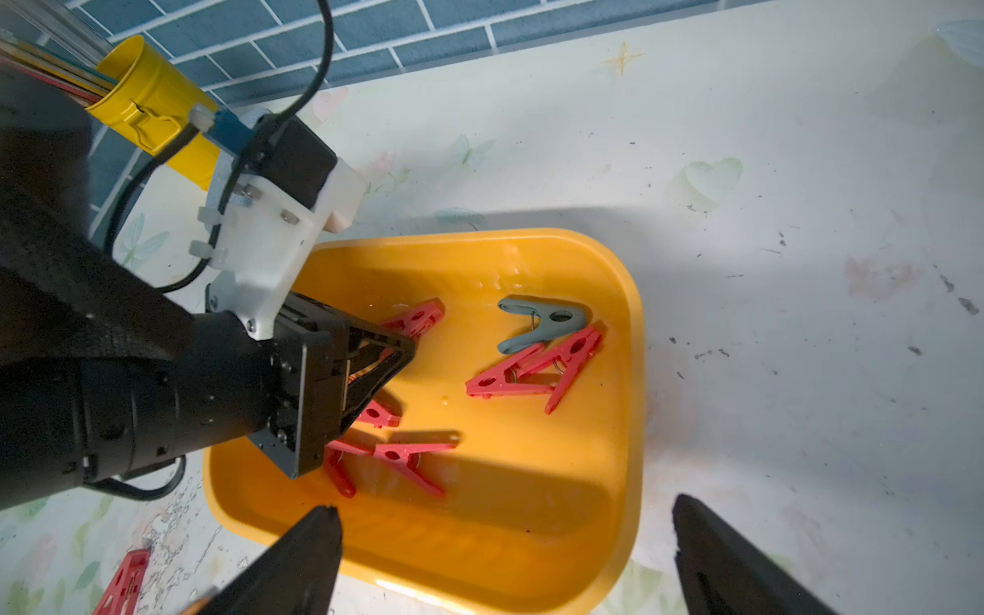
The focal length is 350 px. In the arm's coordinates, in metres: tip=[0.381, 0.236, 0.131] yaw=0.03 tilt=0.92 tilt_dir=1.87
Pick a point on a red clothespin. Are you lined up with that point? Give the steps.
Red clothespin: at (121, 594)
Going straight down, the gripper lands at: (566, 497)
Gap right in the image: about -0.348 m
Gap up in the image: about -0.070 m
Image right, in the arm's axes = (cos(yaw), sin(yaw)) = (cos(0.03), sin(0.03)) = (1.000, 0.030)
Image up, in the arm's axes = (-sin(yaw), cos(yaw)) = (-0.030, 1.000)
Move = gap right * image right + gap up * image up = -0.348 * (1.000, 0.030) + (-0.070) * (-0.030, 1.000) = (-0.346, -0.080) m
Target = tip + move = (0.381, 0.236) + (-0.346, -0.080) = (0.035, 0.156) m
Length of the move = sqrt((-0.346)^2 + (-0.080)^2) = 0.355 m
Lined up (within 0.02 m)? 0.355 >= 0.02, so no
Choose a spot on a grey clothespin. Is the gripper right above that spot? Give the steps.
Grey clothespin: at (561, 319)
Going straight down, the gripper lands at: (566, 497)
Gap right in the image: about 0.007 m
Gap up in the image: about 0.098 m
Image right, in the arm's axes = (cos(yaw), sin(yaw)) = (cos(0.03), sin(0.03)) = (1.000, 0.030)
Image up, in the arm's axes = (-sin(yaw), cos(yaw)) = (-0.030, 1.000)
Move = gap right * image right + gap up * image up = 0.007 * (1.000, 0.030) + 0.098 * (-0.030, 1.000) = (0.004, 0.098) m
Target = tip + move = (0.381, 0.236) + (0.004, 0.098) = (0.385, 0.334) m
Length of the move = sqrt(0.004^2 + 0.098^2) = 0.098 m
Lined up (within 0.02 m)? 0.098 >= 0.02, so no
